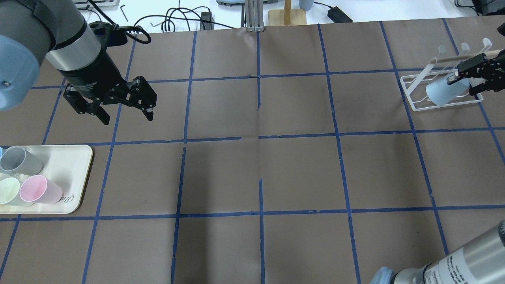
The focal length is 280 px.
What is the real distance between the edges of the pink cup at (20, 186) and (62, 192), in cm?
10.2
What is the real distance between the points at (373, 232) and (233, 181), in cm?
41.3
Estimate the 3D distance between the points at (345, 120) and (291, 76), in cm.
24.4
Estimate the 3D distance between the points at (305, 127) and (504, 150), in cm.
59.4
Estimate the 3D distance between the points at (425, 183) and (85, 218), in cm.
99.6
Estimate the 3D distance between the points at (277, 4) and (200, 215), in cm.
97.1
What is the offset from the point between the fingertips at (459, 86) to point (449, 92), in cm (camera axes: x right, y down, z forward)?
-2.0, 1.4, 1.2
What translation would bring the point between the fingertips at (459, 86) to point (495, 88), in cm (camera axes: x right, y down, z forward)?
7.4, 0.9, -2.8
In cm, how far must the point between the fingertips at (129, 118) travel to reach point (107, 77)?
14.1
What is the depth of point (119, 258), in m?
0.76
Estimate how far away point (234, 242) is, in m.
0.76
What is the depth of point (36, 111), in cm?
98.0
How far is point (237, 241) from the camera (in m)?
0.76
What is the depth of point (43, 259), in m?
0.77
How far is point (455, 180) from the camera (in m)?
0.80
